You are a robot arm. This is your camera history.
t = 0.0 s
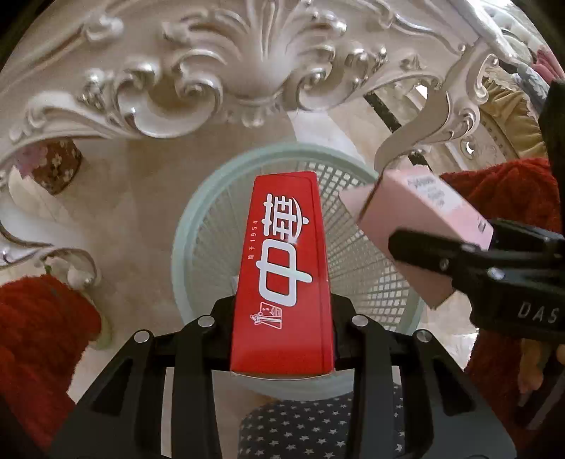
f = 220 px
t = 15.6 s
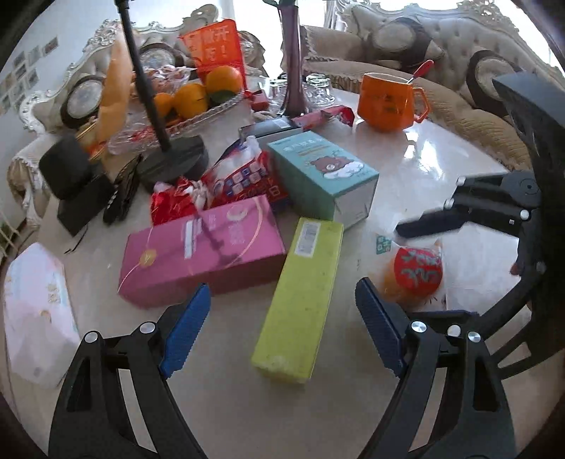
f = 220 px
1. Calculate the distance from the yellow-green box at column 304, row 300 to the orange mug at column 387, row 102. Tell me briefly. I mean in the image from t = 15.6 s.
28.3 cm or so.
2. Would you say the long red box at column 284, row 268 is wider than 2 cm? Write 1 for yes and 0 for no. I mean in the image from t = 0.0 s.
1
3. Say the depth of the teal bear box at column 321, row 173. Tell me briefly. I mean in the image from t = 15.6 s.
Estimated at 14.1 cm.
